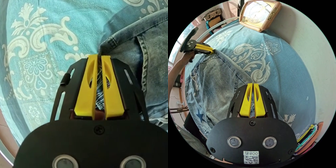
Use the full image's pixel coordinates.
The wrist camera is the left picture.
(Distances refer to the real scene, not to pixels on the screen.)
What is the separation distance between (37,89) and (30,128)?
0.17 m

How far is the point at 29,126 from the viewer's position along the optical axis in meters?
0.31

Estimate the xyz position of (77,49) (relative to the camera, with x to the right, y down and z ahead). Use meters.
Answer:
(-0.018, -0.085, 0.224)

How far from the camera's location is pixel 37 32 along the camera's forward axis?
231 millimetres

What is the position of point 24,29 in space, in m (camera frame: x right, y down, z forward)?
(-0.201, -0.157, 0.235)

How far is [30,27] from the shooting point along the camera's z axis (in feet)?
0.76

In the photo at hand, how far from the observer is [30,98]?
28.0cm

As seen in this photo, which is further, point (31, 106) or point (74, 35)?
point (31, 106)

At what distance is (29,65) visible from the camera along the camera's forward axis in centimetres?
25.7

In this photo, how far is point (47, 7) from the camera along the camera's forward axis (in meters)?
0.21

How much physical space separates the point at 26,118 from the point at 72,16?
1.212ft

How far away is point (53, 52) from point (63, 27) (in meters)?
0.07

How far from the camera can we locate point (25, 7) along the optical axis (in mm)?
217

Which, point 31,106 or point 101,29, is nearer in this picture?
point 101,29

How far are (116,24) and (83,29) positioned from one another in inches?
3.47

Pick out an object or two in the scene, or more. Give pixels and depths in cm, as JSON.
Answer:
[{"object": "teal patterned bedspread", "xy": [48, 6], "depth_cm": 20.7}]

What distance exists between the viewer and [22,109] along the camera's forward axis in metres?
0.30
